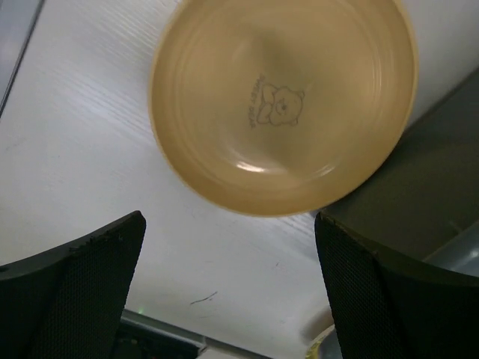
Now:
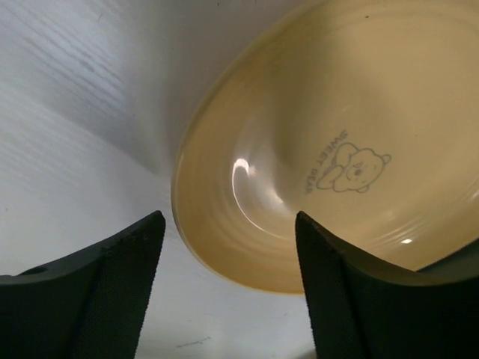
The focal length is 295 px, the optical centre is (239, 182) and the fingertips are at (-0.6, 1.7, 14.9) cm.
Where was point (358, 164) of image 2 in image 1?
[281, 100]
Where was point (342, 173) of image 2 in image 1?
[272, 109]
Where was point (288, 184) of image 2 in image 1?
[236, 122]
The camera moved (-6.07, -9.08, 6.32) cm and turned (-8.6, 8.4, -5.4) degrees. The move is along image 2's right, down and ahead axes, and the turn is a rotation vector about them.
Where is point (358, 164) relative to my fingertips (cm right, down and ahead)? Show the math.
In image 1: (281, 100)
Lens distortion: small
Corrected for the turn = (281, 100) rotated by (8.6, -8.4, 5.4) degrees = (249, 54)
Disparity in y = 54 - 164 = -110 px
Pixels from centre = 54 - 182 = -128 px
Depth = (focal length * move down - pixels from centre * move ahead) / disparity = (295 * (-9.08) - (-128) * 6.32) / (-110) = (-2678.6 - (-808.96)) / (-110) = -1869.64 / (-110) = 17.0 cm
Right of the camera = (x - centre x) * depth / focal length = (358 - 239) * 17.0 / 295 = 6.9 cm
Down from the camera = (y - centre y) * depth / focal length = (164 - 182) * 17.0 / 295 = -1.0 cm
Offset = (right, down, depth) - fingertips = (6.9, -1.0, 17.0) - (-0.6, 1.7, 14.9) = (7.5, -2.7, 2.1) cm
Between the fingers? no
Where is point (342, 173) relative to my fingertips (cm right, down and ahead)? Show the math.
In image 1: (272, 109)
Lens distortion: small
Corrected for the turn = (272, 109) rotated by (8.6, -8.4, 5.4) degrees = (238, 62)
Disparity in y = 62 - 173 = -111 px
Pixels from centre = 62 - 182 = -120 px
Depth = (focal length * move down - pixels from centre * move ahead) / disparity = (295 * (-9.08) - (-120) * 6.32) / (-111) = (-2678.6 - (-758.4)) / (-111) = -1920.2 / (-111) = 17.3 cm
Right of the camera = (x - centre x) * depth / focal length = (342 - 239) * 17.3 / 295 = 6.0 cm
Down from the camera = (y - centre y) * depth / focal length = (173 - 182) * 17.3 / 295 = -0.5 cm
Offset = (right, down, depth) - fingertips = (6.0, -0.5, 17.3) - (-0.6, 1.7, 14.9) = (6.6, -2.2, 2.4) cm
Between the fingers? no
